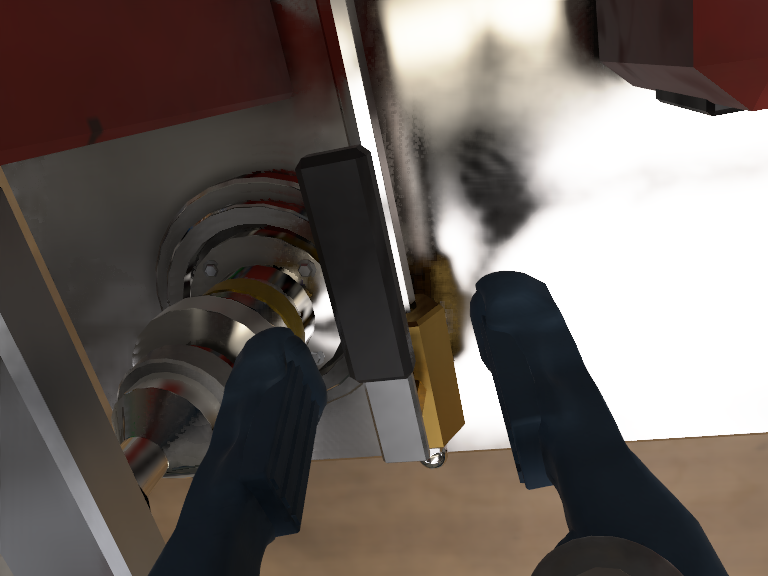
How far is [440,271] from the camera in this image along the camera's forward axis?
0.763 feet

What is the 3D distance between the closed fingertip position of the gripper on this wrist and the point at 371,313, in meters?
0.036

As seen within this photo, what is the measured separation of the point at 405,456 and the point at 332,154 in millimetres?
101

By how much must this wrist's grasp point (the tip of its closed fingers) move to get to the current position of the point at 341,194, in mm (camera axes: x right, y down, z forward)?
(-14, -37, 22)

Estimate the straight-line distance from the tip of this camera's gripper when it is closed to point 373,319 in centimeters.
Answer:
3.6

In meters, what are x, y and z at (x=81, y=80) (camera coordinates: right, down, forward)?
(-0.056, -0.039, 0.102)

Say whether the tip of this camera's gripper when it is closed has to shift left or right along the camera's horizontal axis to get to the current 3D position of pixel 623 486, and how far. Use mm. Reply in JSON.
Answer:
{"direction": "right", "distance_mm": 28}

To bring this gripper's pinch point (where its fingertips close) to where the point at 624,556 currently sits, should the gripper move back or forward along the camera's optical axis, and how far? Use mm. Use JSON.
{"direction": "back", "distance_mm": 62}

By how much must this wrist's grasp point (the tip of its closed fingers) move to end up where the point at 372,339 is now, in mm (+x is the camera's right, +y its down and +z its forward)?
(-6, 2, 38)

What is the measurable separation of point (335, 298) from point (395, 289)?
0.69 inches

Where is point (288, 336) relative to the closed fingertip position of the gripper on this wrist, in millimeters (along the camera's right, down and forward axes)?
(-23, -2, -5)

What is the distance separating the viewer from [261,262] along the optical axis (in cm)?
22.0

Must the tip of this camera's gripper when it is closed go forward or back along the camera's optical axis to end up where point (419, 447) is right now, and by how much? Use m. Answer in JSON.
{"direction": "forward", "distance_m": 0.058}

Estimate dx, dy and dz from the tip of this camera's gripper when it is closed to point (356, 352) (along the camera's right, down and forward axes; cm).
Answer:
(-1.1, 0.7, 4.1)

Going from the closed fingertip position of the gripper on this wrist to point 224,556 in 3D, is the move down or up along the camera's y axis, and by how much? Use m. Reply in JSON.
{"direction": "down", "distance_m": 0.027}

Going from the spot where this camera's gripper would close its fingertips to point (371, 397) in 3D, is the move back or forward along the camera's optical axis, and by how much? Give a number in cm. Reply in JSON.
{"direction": "forward", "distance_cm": 5.3}

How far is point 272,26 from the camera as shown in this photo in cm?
20.0

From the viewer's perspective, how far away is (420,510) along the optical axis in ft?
1.111

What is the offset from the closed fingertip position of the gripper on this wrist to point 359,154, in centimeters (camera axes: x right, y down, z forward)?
(-0.9, -4.7, 1.9)

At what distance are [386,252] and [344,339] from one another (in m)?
0.030
